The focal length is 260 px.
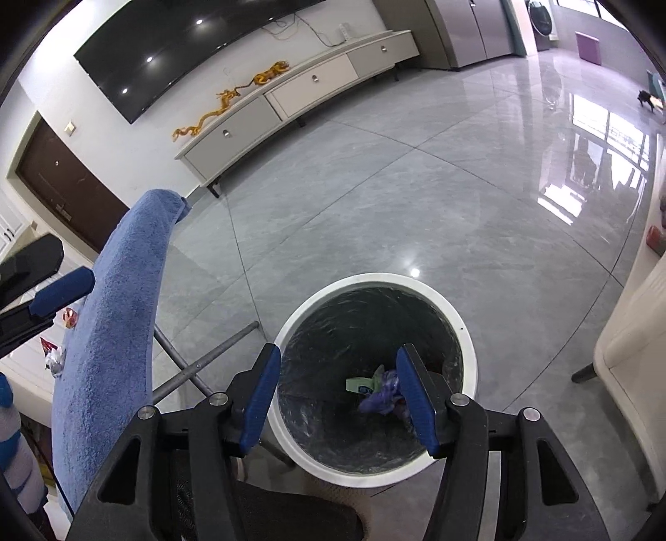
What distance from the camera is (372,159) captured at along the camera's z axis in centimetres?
90.3

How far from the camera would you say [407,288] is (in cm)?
28.1

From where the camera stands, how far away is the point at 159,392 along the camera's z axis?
27.5 centimetres

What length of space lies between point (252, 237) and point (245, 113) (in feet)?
2.749

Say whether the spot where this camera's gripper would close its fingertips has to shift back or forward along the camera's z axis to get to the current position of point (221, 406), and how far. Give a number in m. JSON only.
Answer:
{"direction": "back", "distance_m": 0.061}

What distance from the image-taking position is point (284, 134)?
4.971 ft

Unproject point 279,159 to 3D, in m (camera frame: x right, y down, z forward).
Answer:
(-0.333, -0.695, 1.295)

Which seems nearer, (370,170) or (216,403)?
(216,403)

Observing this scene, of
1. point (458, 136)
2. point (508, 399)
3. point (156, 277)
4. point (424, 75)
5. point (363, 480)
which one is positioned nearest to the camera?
point (363, 480)

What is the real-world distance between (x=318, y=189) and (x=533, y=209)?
74.8 cm

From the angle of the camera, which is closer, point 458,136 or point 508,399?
point 508,399

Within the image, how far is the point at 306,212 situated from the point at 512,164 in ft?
2.401

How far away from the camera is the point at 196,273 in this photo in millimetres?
1048

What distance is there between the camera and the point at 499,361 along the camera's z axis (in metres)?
0.401

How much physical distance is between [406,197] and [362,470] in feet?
2.304

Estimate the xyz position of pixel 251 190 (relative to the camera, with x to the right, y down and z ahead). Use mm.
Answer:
(-452, -485, 1223)

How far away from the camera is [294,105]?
1.259 metres

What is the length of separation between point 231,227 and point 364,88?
4.652ft

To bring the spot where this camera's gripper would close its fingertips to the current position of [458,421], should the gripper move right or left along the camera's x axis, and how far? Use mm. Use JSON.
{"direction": "right", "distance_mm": 35}

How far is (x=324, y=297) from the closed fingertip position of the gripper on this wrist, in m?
0.197

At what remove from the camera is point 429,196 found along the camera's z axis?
68.3 cm

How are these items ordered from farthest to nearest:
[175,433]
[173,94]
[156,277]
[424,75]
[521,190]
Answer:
[424,75]
[173,94]
[521,190]
[156,277]
[175,433]

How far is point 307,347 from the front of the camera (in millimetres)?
346

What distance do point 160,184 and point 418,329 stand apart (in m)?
1.888

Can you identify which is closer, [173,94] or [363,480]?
[363,480]

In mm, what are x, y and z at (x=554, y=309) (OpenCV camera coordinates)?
(443, 53, 387)

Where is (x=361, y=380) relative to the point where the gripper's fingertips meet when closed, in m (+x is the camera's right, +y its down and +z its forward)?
(0.037, 0.123, 0.273)
